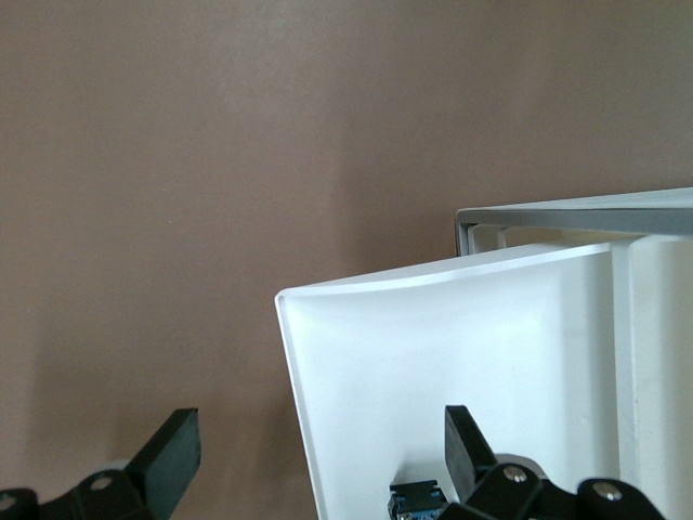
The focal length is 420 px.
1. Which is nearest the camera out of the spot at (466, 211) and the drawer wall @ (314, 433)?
drawer wall @ (314, 433)
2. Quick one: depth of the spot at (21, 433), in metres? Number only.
0.400
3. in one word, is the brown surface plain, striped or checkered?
plain
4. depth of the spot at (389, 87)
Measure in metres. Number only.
0.394
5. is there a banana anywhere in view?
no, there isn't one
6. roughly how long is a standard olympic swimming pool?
50 metres
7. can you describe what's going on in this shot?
two black gripper fingers poke in from the bottom, in front of a plain brown surface. on the right there's a white open container with raised walls, and a grey-edged frame sits behind it. a small dark blue and black object is partly visible near the right finger.
